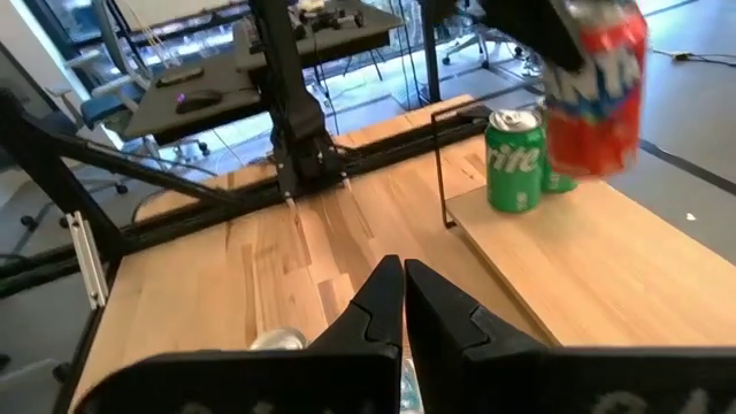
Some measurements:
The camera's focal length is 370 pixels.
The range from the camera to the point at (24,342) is 1748 millimeters.
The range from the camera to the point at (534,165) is 428 millimeters.
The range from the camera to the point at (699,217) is 1535 millimeters.
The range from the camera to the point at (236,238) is 634 millimeters.
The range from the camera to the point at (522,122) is 413 millimeters.
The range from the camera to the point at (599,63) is 243 millimeters.
